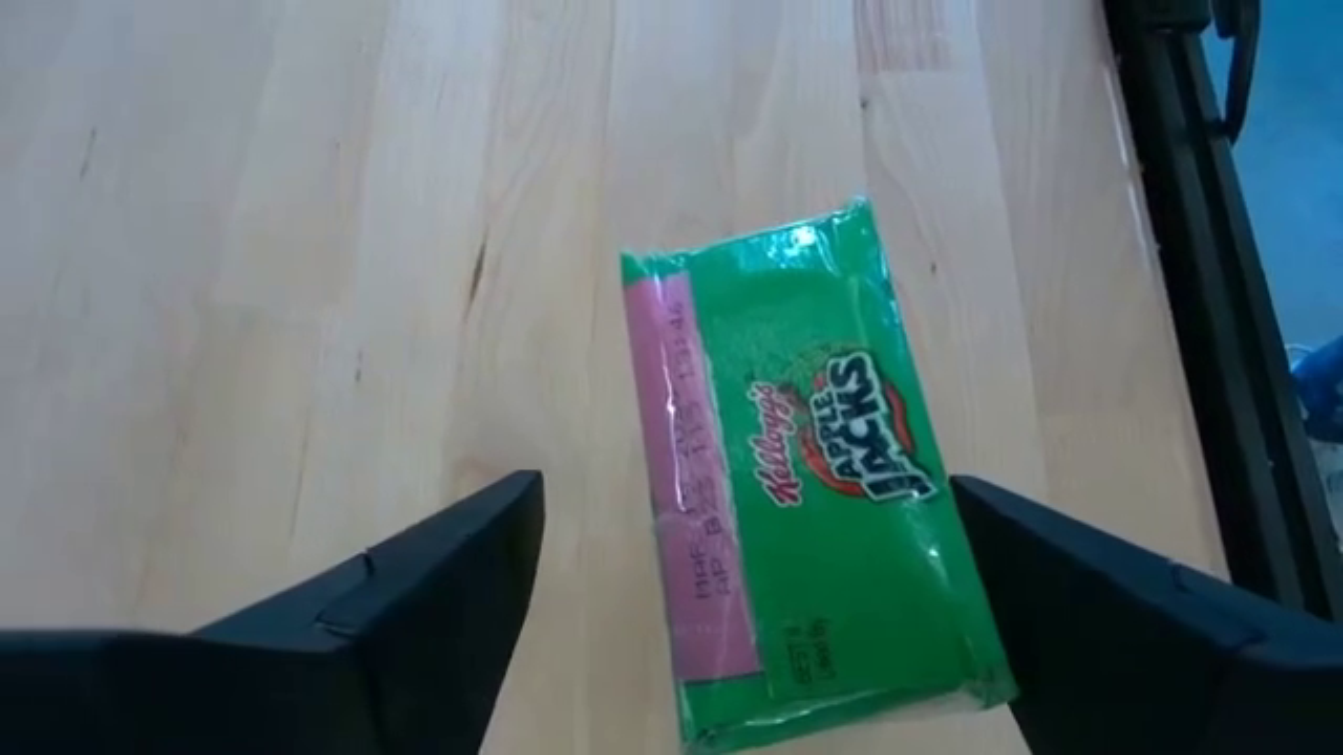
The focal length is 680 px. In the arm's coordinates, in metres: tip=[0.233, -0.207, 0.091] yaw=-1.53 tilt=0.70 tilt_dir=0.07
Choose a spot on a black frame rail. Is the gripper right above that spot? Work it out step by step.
Black frame rail: at (1274, 525)
Where the gripper would land: (740, 502)
Offset right in the picture ~ 0.163 m
Offset up in the picture ~ 0.010 m (as if seen from straight overhead; perspective puts the point's pixel below the landing spot)
Picture right, in the arm's axes = (cos(yaw), sin(yaw)) = (cos(-1.53), sin(-1.53)) = (0.041, -0.999)
Picture up, in the arm's axes = (-sin(yaw), cos(yaw)) = (0.999, 0.041)
Move = offset right * picture right + offset up * picture up = 0.163 * (0.041, -0.999) + 0.010 * (0.999, 0.041) = (0.017, -0.162) m
New position = tip + move = (0.233, -0.207) + (0.017, -0.162) = (0.250, -0.369) m
Distance to move = sqrt(0.017**2 + (-0.162)**2) = 0.163 m
Lined up (within 0.02 m)? 0.163 >= 0.02, so no
